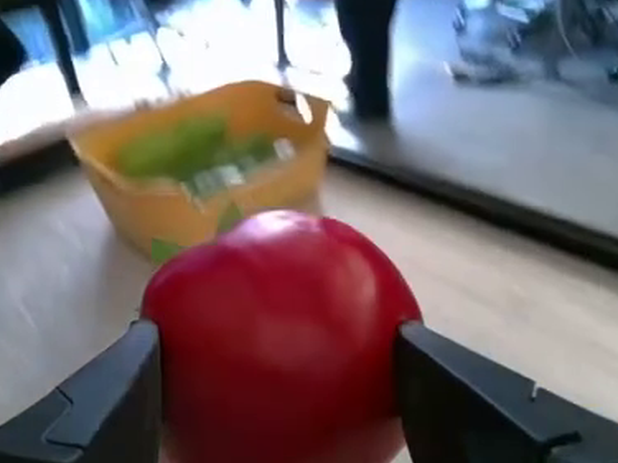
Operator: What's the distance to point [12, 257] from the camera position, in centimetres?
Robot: 43.4 cm
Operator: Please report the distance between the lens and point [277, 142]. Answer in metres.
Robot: 0.516 m
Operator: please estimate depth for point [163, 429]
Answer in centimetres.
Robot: 10.3 cm
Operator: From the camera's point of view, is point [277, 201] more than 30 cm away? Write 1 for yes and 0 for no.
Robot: 1
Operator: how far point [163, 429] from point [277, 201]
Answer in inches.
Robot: 14.3 in
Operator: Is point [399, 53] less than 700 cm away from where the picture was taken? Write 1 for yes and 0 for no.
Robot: 1
